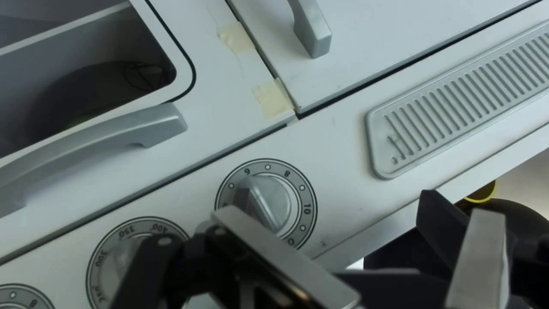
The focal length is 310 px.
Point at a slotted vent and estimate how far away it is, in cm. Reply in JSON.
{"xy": [459, 103], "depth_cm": 20.0}
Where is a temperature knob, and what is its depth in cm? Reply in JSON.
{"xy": [121, 259], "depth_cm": 16.6}
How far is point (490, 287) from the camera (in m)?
0.077
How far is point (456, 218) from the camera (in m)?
0.131
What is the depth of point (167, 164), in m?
0.183
